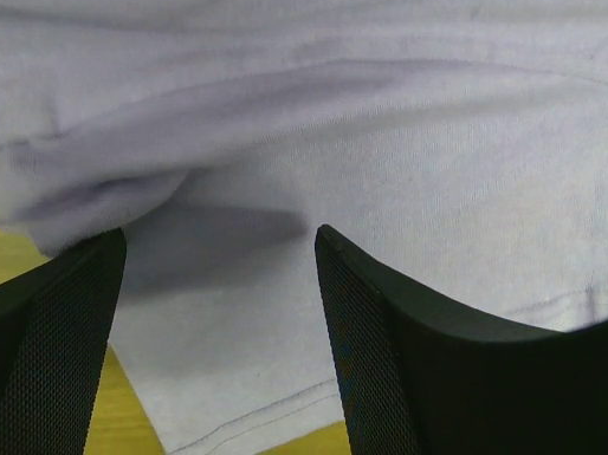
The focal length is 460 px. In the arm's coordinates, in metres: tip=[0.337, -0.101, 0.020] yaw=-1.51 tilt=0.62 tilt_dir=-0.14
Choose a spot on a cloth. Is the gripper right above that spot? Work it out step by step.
Cloth: pixel (215, 71)
Where the gripper would land: (214, 226)
Error right in the picture ≈ 0.001 m
Error up in the picture ≈ 0.051 m
Picture right, in the arm's axes = (cos(yaw), sin(yaw)) = (cos(-1.51), sin(-1.51)) = (0.061, -0.998)
Picture up, in the arm's axes = (-sin(yaw), cos(yaw)) = (0.998, 0.061)
Move = error right × picture right + error up × picture up = 0.001 × (0.061, -0.998) + 0.051 × (0.998, 0.061) = (0.051, 0.002) m
New position = tip + move = (0.337, -0.101) + (0.051, 0.002) = (0.388, -0.099) m
Distance to move = √(0.051² + 0.002²) = 0.051 m
Lined up (within 0.02 m)? 0.051 ≥ 0.02, so no
